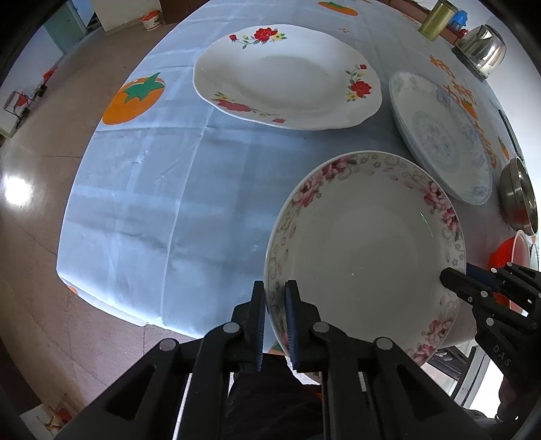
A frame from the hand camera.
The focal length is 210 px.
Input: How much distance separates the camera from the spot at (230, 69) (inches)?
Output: 6.3
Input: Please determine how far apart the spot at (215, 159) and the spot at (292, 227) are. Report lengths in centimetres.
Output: 8.4
